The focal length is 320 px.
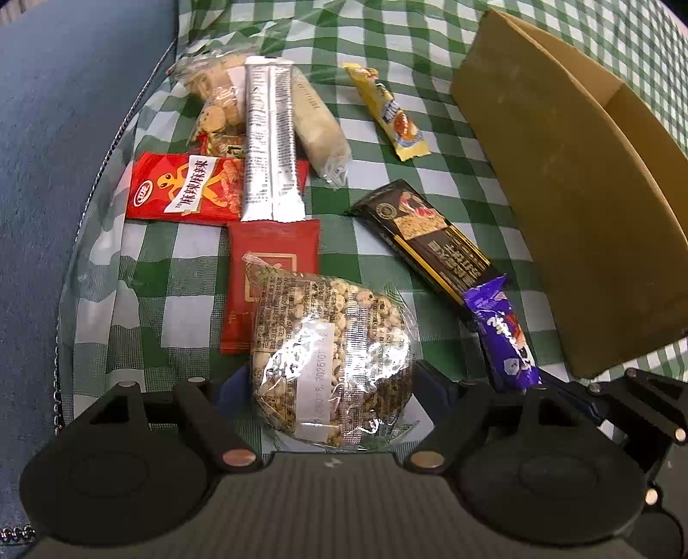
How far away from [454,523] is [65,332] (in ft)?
0.604

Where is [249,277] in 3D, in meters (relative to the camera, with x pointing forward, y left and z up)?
(0.174, 0.048, 0.005)

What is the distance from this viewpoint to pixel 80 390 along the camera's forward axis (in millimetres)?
114

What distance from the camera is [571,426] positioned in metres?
0.060

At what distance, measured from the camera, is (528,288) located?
8.72 inches

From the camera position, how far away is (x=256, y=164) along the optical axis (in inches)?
7.78

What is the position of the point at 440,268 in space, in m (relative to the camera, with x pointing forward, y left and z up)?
(0.196, -0.067, 0.012)

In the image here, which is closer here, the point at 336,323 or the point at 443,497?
the point at 443,497

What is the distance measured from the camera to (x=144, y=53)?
0.205 m

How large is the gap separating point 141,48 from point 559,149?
37.5cm

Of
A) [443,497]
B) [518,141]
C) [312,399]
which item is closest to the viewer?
[443,497]

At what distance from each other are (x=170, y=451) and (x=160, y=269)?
0.522ft

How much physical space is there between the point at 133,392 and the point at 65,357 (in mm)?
85

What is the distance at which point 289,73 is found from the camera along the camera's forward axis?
0.219 metres

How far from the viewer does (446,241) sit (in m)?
0.206

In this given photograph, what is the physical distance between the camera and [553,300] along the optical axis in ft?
0.706

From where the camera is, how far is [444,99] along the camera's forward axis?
1.055 feet

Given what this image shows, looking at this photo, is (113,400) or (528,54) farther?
(528,54)

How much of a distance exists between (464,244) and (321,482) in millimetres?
191

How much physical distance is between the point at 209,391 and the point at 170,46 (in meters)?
0.405

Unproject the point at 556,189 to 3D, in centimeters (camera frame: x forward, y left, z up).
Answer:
(19.7, -17.3, 7.7)

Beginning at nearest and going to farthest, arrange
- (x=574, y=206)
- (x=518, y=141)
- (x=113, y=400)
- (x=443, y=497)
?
(x=443, y=497)
(x=113, y=400)
(x=574, y=206)
(x=518, y=141)

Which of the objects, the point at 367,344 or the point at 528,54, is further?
the point at 528,54
